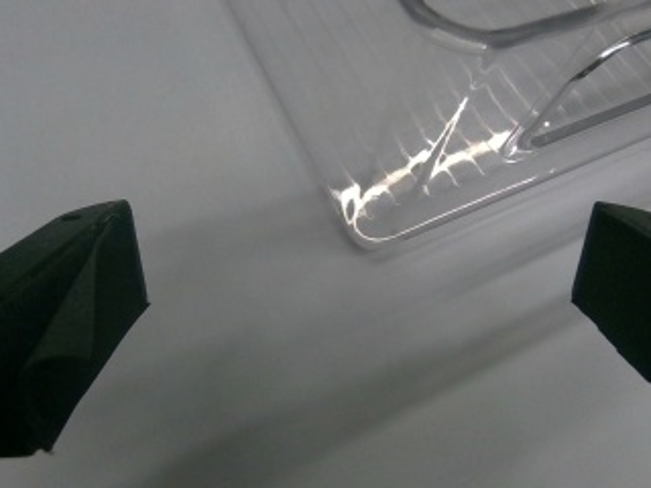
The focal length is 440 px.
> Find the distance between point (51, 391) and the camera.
6.3 cm
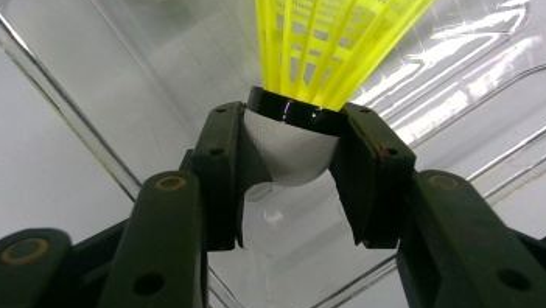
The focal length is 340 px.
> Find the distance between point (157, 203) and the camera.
6.9 cm
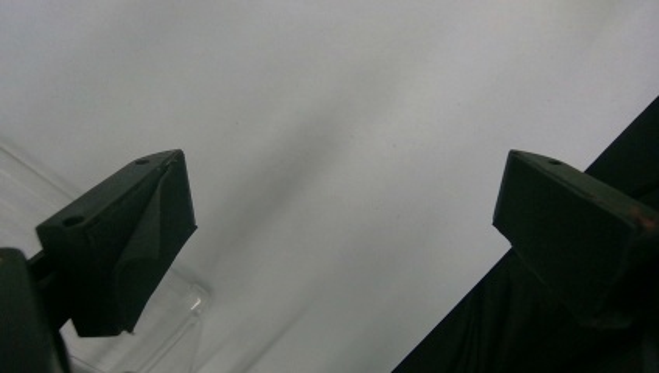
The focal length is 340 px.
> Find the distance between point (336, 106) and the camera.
16.3 cm
